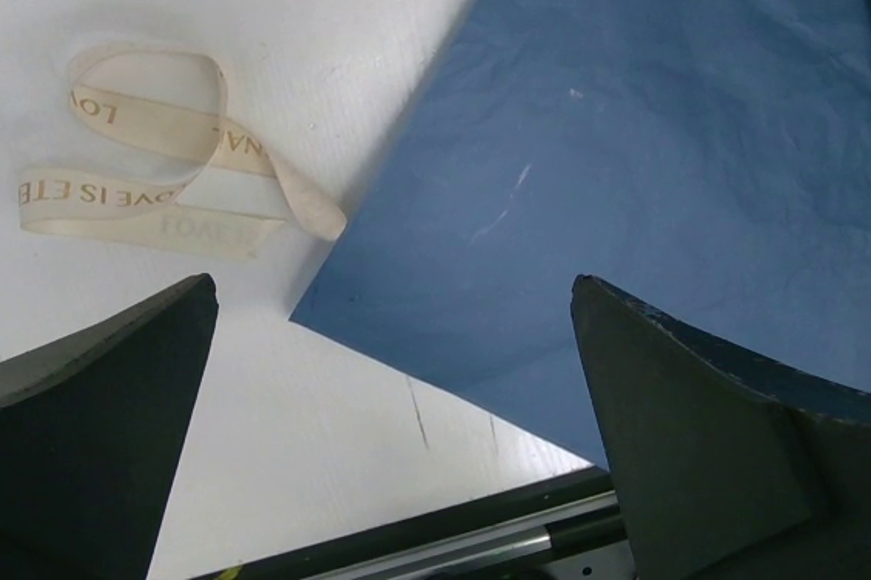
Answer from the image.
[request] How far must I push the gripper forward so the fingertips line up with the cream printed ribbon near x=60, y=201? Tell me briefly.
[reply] Estimated 10 centimetres.
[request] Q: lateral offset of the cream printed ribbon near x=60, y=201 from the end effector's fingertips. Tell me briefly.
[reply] It comes to 15 centimetres to the left.
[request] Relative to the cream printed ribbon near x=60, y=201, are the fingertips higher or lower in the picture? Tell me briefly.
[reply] In the picture, the fingertips appear lower than the cream printed ribbon near x=60, y=201.
